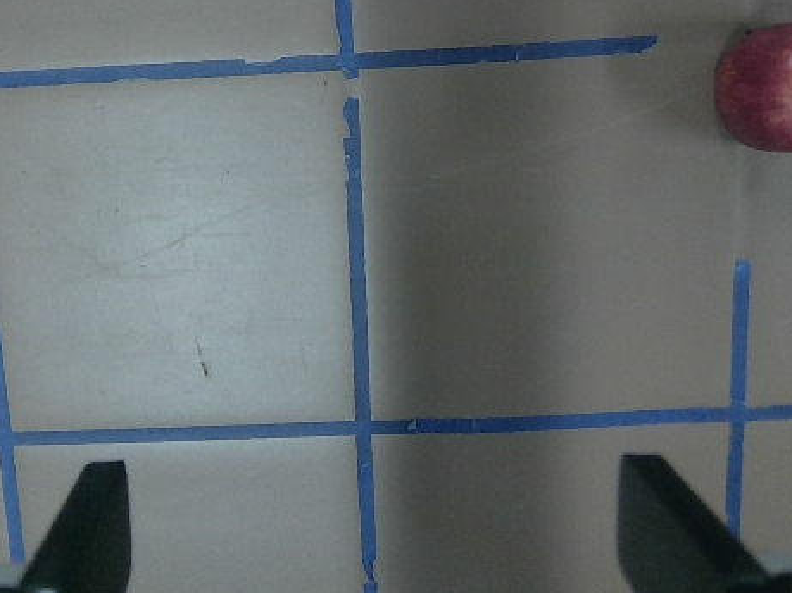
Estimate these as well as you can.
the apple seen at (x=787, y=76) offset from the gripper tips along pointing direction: 27.6 cm.
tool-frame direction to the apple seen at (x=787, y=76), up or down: Up.
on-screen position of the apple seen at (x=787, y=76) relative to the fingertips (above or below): Above.
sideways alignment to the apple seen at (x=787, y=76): 24.0 cm right.
